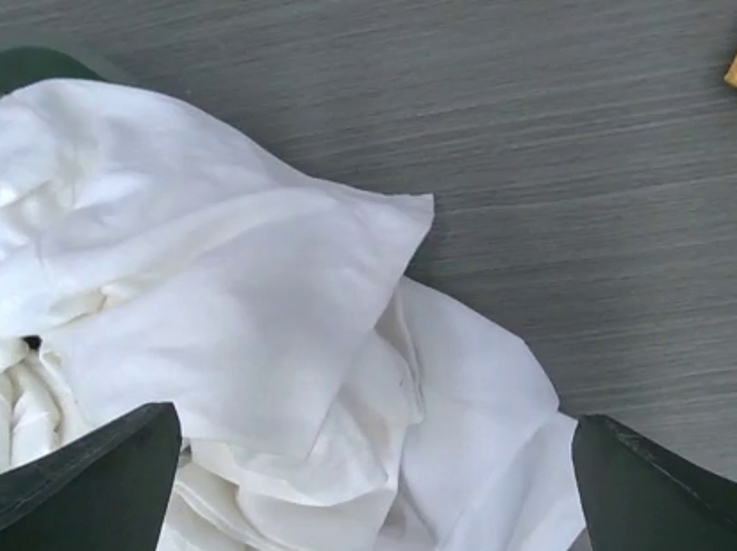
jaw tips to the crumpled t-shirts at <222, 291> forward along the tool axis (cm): 8.3
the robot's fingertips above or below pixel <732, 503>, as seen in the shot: above
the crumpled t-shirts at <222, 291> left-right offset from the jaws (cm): left 5.2
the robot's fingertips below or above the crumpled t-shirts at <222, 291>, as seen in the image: below
